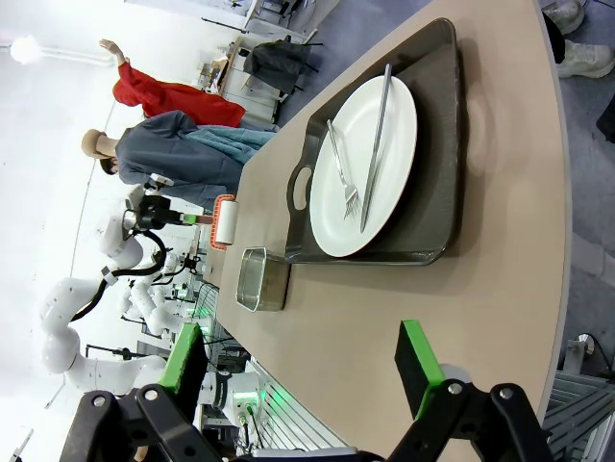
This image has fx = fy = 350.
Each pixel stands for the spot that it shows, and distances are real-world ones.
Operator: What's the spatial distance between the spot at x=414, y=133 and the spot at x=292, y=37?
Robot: approximately 445.2 cm
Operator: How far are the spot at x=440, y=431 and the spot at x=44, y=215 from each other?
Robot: approximately 515.7 cm
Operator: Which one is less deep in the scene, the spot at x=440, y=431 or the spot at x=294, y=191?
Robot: the spot at x=440, y=431
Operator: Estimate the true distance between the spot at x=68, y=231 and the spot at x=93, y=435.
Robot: approximately 497.1 cm
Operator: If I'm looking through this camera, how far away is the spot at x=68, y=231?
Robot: approximately 391.3 cm
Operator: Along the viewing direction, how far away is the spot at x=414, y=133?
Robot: approximately 36.0 cm
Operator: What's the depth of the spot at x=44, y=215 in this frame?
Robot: approximately 375.4 cm
